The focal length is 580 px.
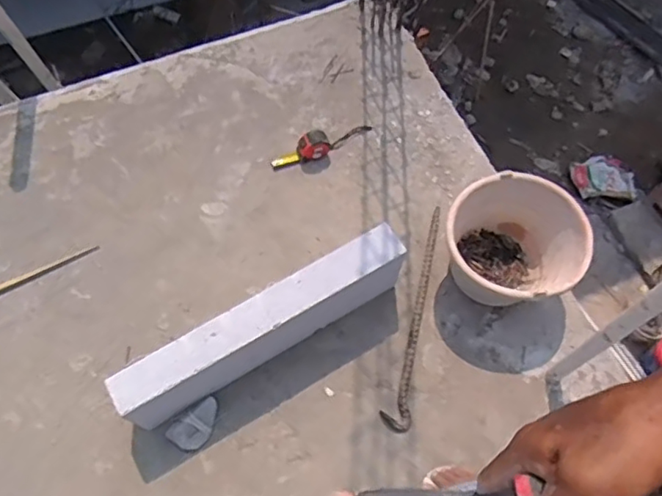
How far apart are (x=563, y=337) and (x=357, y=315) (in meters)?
0.468

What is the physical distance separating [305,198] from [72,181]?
571 mm

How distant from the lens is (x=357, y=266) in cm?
112.2

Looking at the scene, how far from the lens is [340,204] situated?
4.685ft

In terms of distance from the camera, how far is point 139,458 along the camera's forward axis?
1.163 m

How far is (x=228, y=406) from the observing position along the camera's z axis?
1.202 m

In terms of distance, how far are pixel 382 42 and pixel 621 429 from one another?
1.516 metres

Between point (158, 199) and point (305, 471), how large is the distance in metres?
0.721

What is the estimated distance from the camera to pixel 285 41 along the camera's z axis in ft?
5.394

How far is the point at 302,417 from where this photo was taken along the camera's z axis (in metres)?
1.205

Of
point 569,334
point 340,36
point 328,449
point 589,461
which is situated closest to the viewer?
point 589,461

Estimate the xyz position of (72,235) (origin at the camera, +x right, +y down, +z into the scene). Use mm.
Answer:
(-603, -28, 1362)

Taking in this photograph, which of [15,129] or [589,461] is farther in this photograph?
[15,129]

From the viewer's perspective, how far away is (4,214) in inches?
54.86

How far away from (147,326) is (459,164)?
2.786 ft

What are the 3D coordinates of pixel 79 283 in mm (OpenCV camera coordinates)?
(-570, 81, 1324)

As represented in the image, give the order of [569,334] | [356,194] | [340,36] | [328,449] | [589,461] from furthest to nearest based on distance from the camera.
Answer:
[340,36] > [356,194] > [569,334] > [328,449] > [589,461]

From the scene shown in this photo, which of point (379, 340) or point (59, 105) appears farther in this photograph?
point (59, 105)

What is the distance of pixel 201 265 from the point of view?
135.0cm

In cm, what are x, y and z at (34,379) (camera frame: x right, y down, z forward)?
(-62.6, 27.8, 123.2)

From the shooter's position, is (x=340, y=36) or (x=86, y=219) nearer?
(x=86, y=219)

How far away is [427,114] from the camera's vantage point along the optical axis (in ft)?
5.109

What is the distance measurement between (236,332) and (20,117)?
91.6 centimetres
